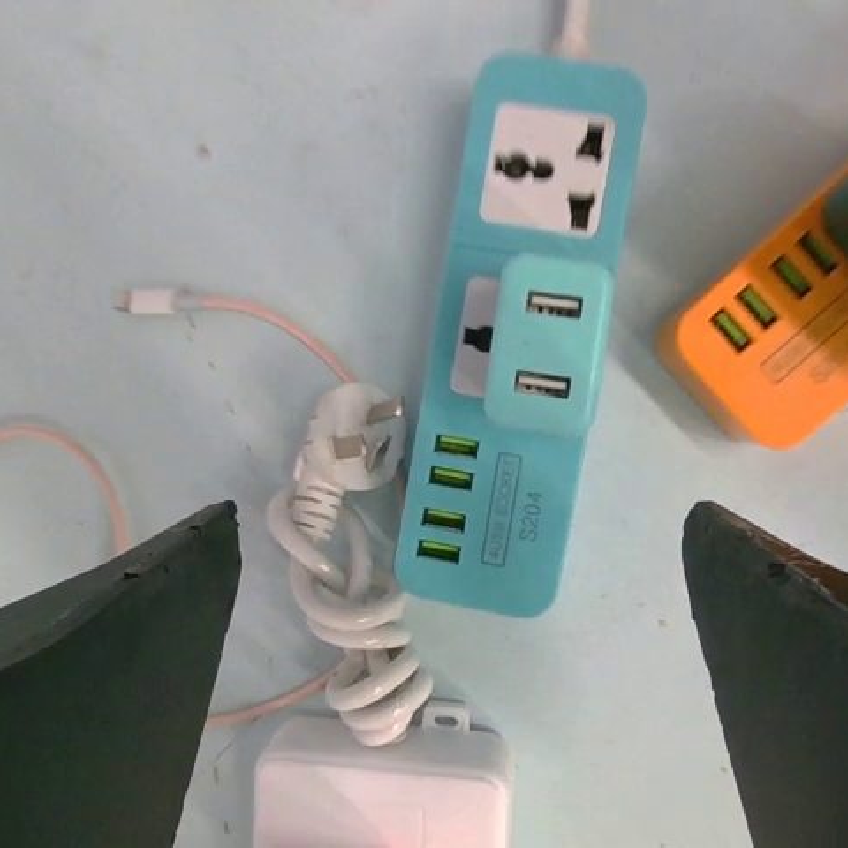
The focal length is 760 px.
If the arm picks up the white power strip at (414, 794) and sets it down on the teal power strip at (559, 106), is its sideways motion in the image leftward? no
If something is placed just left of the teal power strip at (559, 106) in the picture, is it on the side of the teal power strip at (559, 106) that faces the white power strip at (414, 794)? yes
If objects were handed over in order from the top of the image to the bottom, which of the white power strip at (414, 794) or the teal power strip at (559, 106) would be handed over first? the teal power strip
